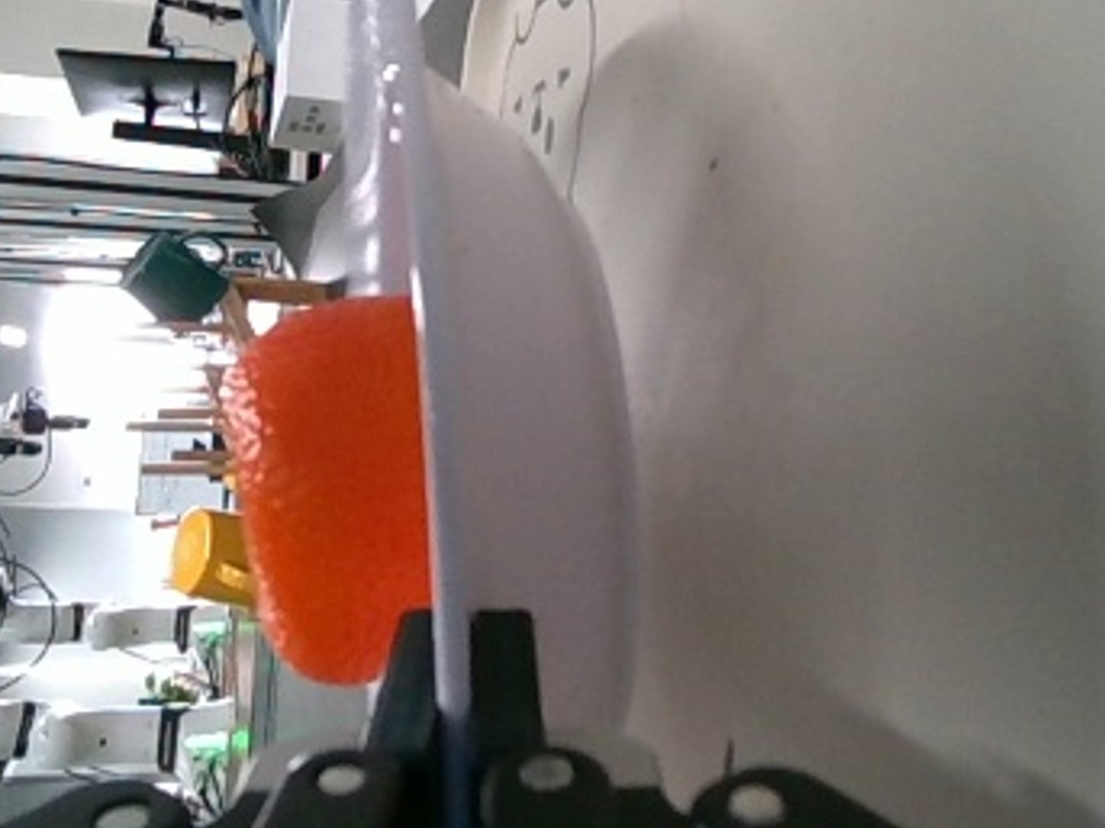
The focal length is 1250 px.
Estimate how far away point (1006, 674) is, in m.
0.138
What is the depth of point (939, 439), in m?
0.155
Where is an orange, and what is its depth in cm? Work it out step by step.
Pixel: (320, 394)
Edge pixels: (314, 306), (340, 682)
Apparent span = sqrt((340 - 314)^2 + (682 - 306)^2) = 377 px
True span ≈ 6.1 cm
Depth = focal length * true span / apparent span = 1250 * 6.1 / 377 = 20.2 cm
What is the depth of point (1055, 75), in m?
0.137
